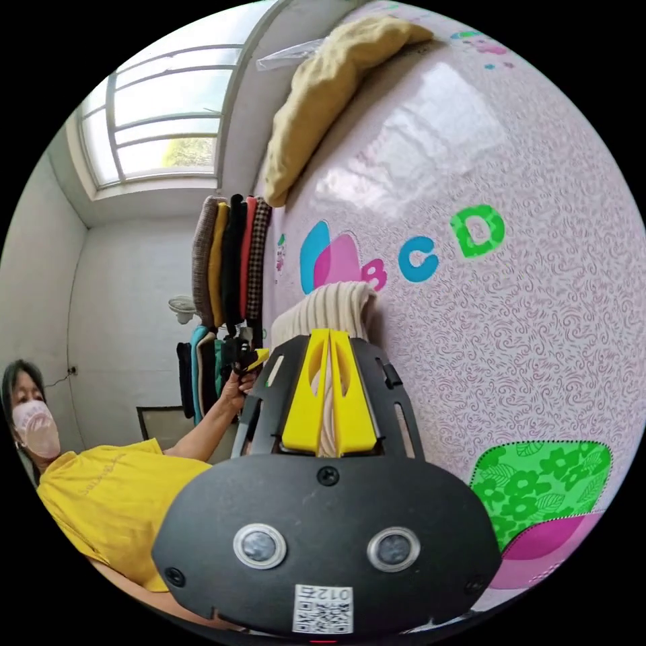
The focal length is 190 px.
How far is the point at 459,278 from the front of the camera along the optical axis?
140 millimetres

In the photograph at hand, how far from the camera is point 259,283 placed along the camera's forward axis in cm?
93.8

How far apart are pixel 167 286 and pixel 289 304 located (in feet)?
8.334

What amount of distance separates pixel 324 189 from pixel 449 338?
39.2 cm

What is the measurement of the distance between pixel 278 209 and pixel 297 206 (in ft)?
0.943

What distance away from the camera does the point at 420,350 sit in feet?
0.596

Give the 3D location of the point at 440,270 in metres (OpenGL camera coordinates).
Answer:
(0.113, 0.056, -0.156)

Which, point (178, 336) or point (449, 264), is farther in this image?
point (178, 336)

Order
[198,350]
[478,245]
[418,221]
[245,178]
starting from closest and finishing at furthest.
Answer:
[478,245]
[418,221]
[198,350]
[245,178]

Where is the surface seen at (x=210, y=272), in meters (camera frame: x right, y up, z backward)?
(-0.561, 0.281, -0.825)

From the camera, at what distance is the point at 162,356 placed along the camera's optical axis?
191.7 centimetres

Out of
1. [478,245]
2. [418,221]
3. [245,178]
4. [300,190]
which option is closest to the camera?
[478,245]

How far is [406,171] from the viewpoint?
16.8 centimetres

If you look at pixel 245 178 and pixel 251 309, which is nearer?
pixel 251 309

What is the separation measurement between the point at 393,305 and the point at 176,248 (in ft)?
10.185

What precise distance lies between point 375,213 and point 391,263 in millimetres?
82

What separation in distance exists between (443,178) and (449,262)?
92 mm

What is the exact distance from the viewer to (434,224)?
154 mm

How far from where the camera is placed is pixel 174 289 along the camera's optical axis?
6.807 feet

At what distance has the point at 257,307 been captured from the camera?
968mm

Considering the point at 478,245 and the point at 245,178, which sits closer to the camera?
the point at 478,245

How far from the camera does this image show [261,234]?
0.862 metres

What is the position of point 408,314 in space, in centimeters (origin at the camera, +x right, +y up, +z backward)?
(9.4, 1.6, -19.5)
